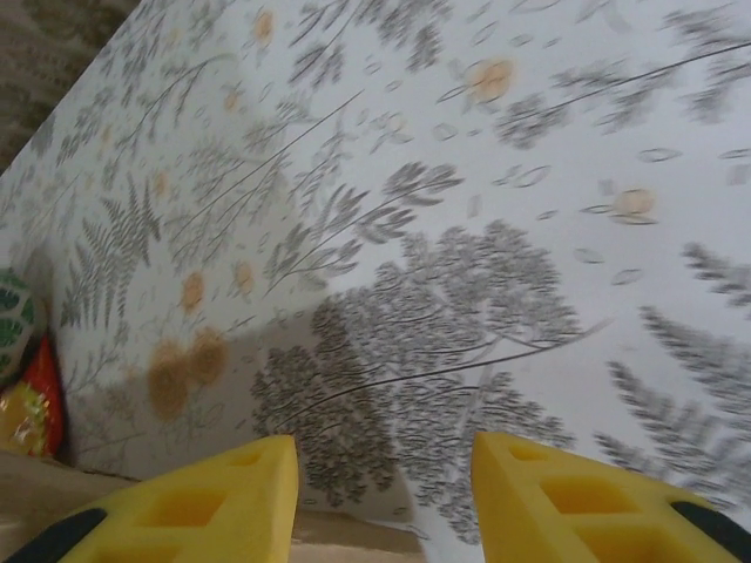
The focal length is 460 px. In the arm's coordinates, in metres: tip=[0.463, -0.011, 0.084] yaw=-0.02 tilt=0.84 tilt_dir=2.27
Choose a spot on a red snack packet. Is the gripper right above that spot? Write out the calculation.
Red snack packet: pixel (29, 404)
Where the gripper would land: (507, 415)
Offset right in the image ≈ -0.368 m
Offset up in the image ≈ -0.015 m (measured in the arm's xy plane; from this camera angle, the point appears above the landing spot)
Image right, in the arm's axes = (cos(yaw), sin(yaw)) = (cos(-0.02), sin(-0.02)) = (1.000, -0.020)
Image up, in the arm's axes = (-sin(yaw), cos(yaw)) = (0.020, 1.000)
Move = offset right · image right + offset up · image up = -0.368 · (1.000, -0.020) + (-0.015) · (0.020, 1.000) = (-0.368, -0.008) m
Target = tip + move = (0.463, -0.011) + (-0.368, -0.008) = (0.095, -0.019) m
Distance to move = √((-0.368)² + (-0.008)²) = 0.368 m
Lined up (within 0.02 m)? 0.368 ≥ 0.02, so no
